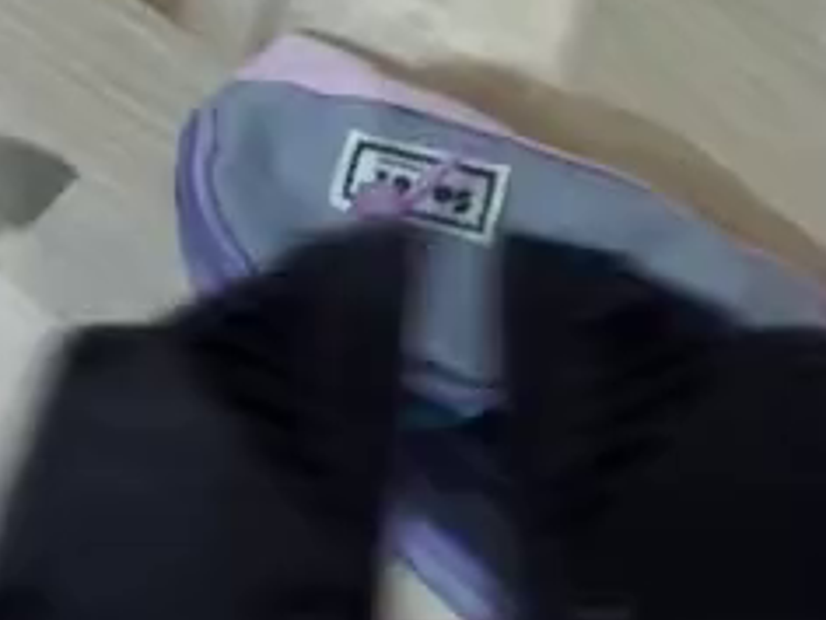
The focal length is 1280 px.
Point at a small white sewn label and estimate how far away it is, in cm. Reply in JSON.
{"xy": [446, 190], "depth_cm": 29.6}
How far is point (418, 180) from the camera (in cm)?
29.7
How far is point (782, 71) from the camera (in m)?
0.338
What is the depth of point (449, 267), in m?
0.283
